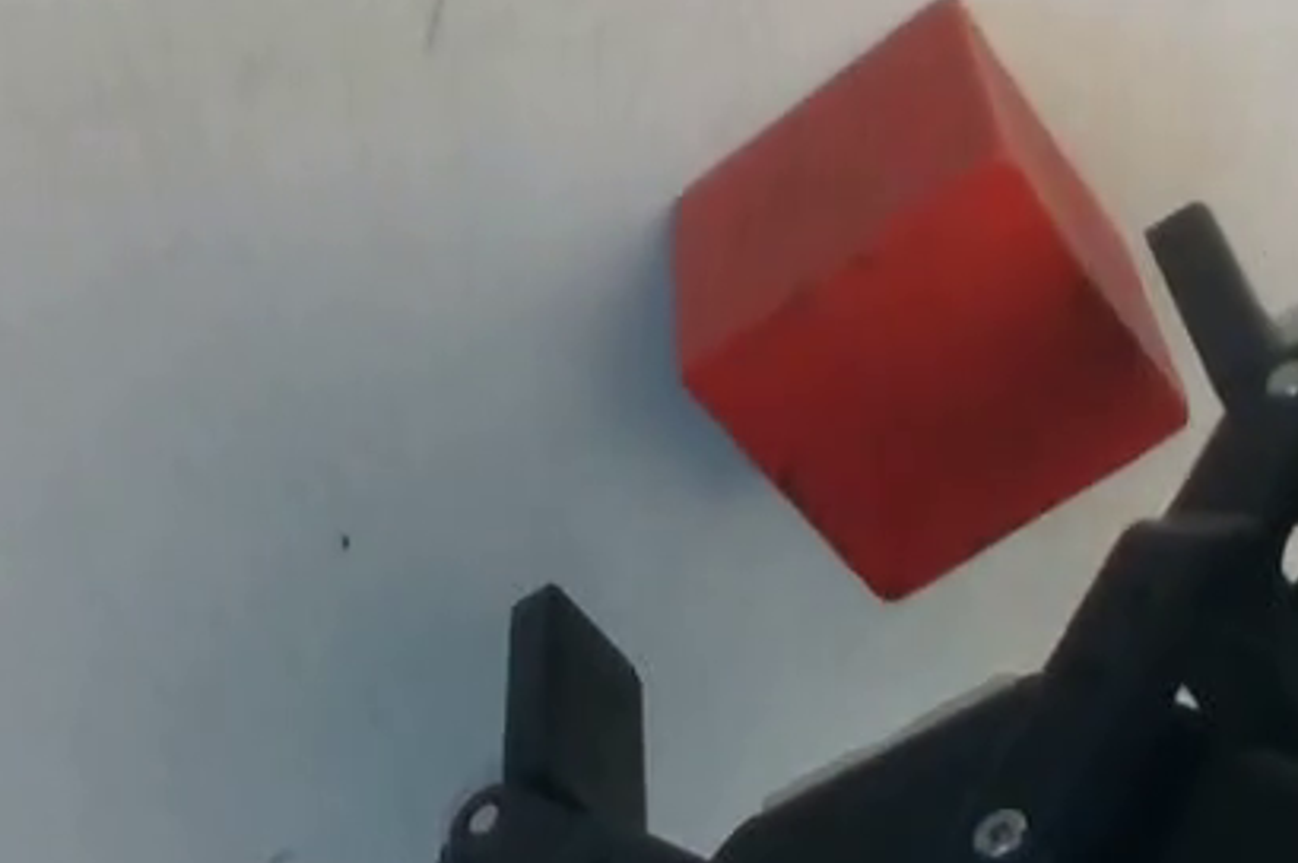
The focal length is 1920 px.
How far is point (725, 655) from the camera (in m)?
0.336
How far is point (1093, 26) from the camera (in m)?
0.265
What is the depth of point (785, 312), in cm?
23.4
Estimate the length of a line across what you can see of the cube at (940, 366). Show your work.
True size ≈ 6.6 cm
Opposite edges: (775, 120), (1039, 513)
Size in pixels = √((1039 - 775)² + (513 - 120)²) = 473 px
